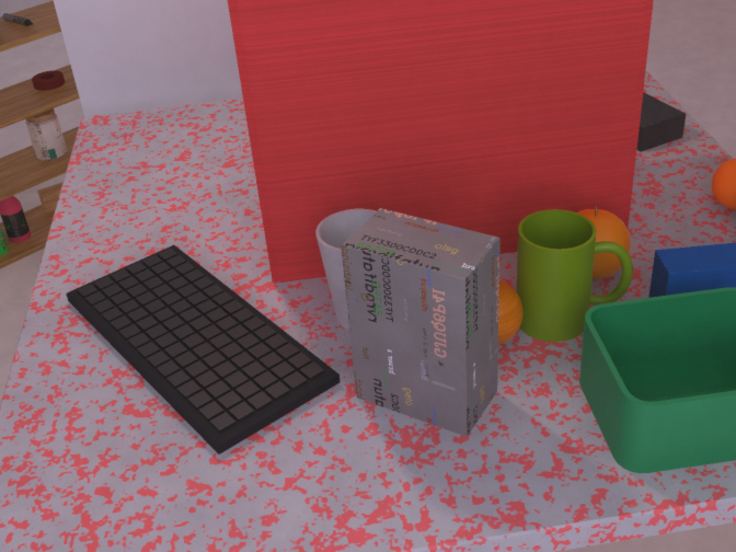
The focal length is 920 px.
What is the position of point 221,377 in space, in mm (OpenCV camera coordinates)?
(-133, 92, 834)

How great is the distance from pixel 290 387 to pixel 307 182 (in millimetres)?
214

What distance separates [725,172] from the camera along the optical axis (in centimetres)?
100.7

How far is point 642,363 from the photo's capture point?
0.829 m

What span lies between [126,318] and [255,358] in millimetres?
153

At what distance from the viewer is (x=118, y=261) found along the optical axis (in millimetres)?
1033

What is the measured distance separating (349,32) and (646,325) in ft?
1.224

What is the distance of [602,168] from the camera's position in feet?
3.108

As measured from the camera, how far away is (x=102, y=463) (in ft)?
2.556

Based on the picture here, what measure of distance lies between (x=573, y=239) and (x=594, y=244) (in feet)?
0.151

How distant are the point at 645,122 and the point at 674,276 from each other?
1.189 ft

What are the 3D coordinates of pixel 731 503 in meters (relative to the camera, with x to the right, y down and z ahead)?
(0.280, 0.175, 0.702)

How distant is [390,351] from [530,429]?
0.451 ft

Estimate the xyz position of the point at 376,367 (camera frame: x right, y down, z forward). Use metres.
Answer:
(0.007, 0.078, 0.786)

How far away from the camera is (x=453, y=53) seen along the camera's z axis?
0.855 m

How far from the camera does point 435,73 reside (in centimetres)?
86.4

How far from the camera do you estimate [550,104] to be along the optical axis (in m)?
0.898

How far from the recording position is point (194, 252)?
103.7cm
